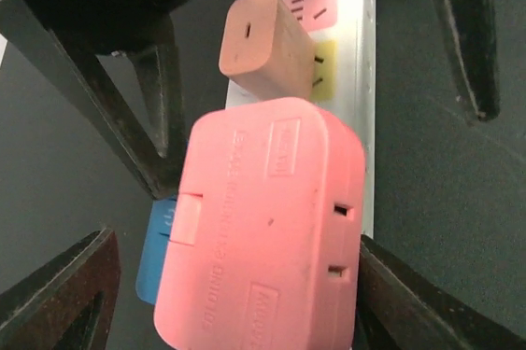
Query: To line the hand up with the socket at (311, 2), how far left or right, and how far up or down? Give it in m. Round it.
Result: 0.04m right, 0.05m up
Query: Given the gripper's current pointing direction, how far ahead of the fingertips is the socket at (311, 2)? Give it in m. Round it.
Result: 0.14m
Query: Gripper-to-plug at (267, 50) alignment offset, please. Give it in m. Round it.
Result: 0.01m right, 0.03m up
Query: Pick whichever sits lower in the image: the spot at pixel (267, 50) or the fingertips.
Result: the fingertips
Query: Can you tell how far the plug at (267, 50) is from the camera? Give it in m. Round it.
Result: 0.15m
